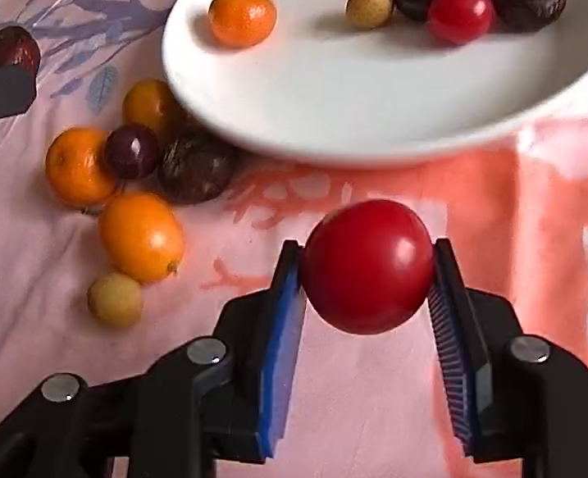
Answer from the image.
Between the plate seen at (378, 118) and the red tomato seen at (370, 266), the greater distance from the camera belongs to the plate.
Straight-line distance, the plate seen at (378, 118) to the surface at (187, 373): 16.9 cm.
The surface at (38, 111) and the red tomato seen at (370, 266) are 30.3 cm apart.
In this photo, of the surface at (298, 389) and the surface at (482, 6), the more distant one is the surface at (482, 6).
From the camera's viewpoint, the closer of the surface at (38, 111) and the surface at (148, 434) is the surface at (148, 434).
From where the picture was taken, the surface at (437, 49) is about 23.2 cm away.
For the surface at (413, 188) versus the surface at (187, 373), closer to the camera is the surface at (187, 373).
A string stretched from the surface at (148, 434) to the surface at (482, 6) would measure 22.5 cm.
